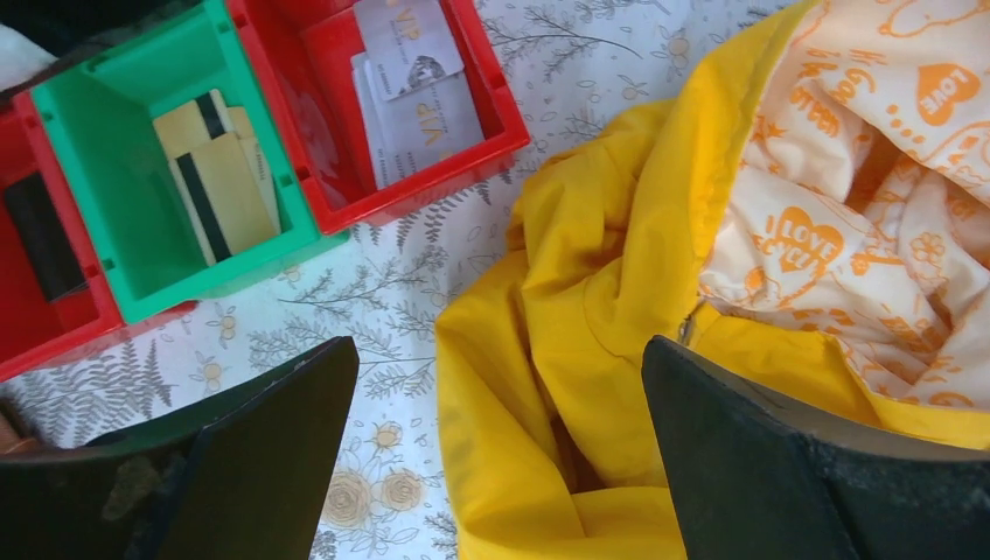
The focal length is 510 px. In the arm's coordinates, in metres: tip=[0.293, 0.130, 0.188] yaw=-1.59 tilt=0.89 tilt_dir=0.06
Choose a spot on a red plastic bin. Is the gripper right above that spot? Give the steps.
Red plastic bin: at (300, 35)
Where the gripper would land: (521, 324)
Gap right in the picture ≈ -0.154 m
Gap up in the picture ≈ 0.191 m
Picture right, in the arm's axes = (cos(yaw), sin(yaw)) = (cos(-1.59), sin(-1.59)) = (-0.019, -1.000)
Picture up, in the arm's axes = (-sin(yaw), cos(yaw)) = (1.000, -0.019)
Move = gap right * picture right + gap up * picture up = -0.154 * (-0.019, -1.000) + 0.191 * (1.000, -0.019) = (0.194, 0.150) m
Target = tip + move = (0.293, 0.130) + (0.194, 0.150) = (0.487, 0.280) m
Distance to move = sqrt(0.194^2 + 0.150^2) = 0.245 m
Lined up (within 0.02 m)? 0.245 >= 0.02, so no
